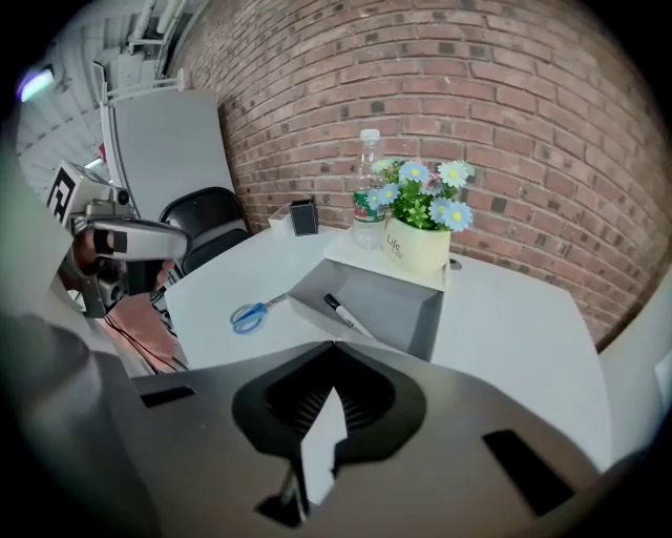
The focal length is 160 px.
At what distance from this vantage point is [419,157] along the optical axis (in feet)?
1.178

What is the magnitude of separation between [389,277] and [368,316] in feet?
0.270

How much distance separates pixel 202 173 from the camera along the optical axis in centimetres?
55.8

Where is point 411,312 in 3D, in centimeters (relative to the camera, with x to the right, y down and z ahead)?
(13.6, 8.9, 27.0)

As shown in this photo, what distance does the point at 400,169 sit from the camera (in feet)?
0.565

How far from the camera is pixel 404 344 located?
0.226 meters

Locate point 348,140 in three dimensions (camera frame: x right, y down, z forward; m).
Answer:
(0.034, -0.394, 0.426)

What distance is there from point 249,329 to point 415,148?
0.588m

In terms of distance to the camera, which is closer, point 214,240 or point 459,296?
point 459,296

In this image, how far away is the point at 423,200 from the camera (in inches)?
7.71

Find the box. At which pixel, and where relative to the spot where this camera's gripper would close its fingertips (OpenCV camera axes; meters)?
[404,306], offset (0.135, 0.026, 0.175)

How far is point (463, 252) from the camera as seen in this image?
1.412ft

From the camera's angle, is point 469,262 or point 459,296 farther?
point 469,262

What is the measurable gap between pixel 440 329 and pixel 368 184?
0.289 meters

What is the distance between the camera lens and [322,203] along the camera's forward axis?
60.9cm

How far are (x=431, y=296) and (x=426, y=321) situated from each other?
4.6 centimetres

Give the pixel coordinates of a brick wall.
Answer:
[503,125]

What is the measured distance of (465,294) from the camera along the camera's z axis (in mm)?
295

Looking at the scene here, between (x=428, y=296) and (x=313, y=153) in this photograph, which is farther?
(x=313, y=153)
